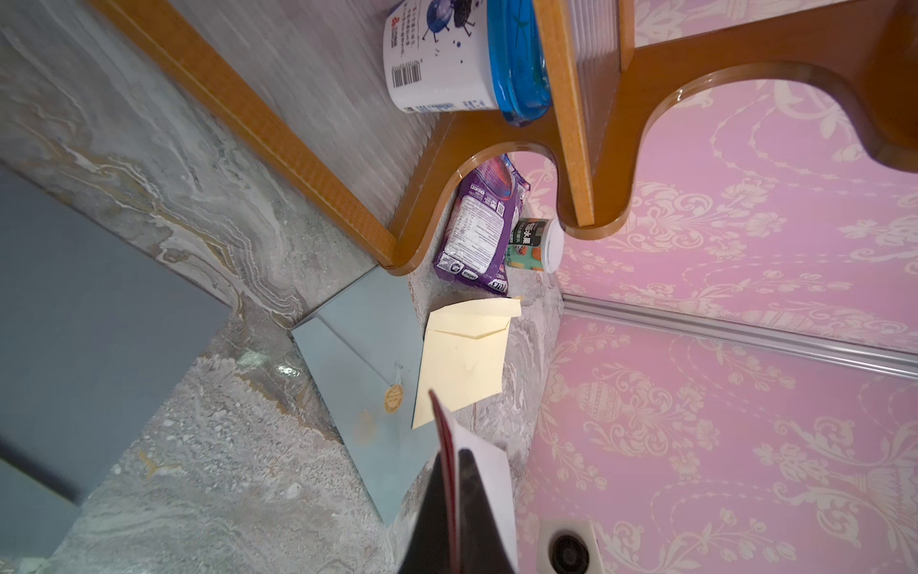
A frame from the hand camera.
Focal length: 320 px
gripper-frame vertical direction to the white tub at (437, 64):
up
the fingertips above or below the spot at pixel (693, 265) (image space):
below
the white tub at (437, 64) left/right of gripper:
left
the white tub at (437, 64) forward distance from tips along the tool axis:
16.8 cm
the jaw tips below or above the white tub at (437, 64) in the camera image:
below
